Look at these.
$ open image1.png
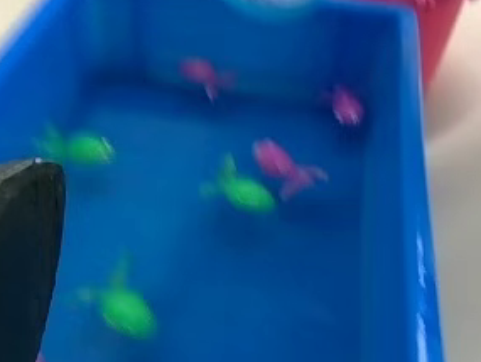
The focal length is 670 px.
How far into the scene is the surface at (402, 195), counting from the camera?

About 24.0 cm

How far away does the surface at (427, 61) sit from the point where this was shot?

About 40.6 cm

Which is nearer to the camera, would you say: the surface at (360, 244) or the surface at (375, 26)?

The surface at (360, 244)

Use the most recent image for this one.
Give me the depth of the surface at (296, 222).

About 30.9 cm

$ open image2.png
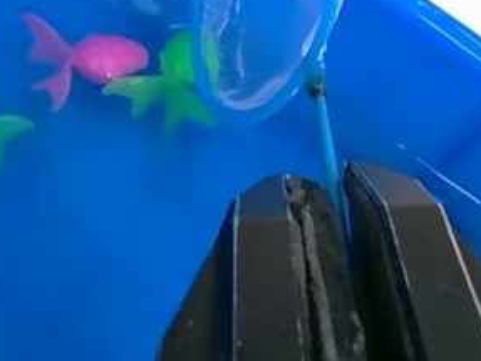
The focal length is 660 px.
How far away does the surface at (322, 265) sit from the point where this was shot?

About 6.9 cm

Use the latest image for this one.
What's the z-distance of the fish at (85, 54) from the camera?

About 20.2 cm

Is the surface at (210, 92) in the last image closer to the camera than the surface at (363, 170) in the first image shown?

Yep

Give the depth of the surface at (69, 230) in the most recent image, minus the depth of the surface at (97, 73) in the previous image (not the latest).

-20.4 cm

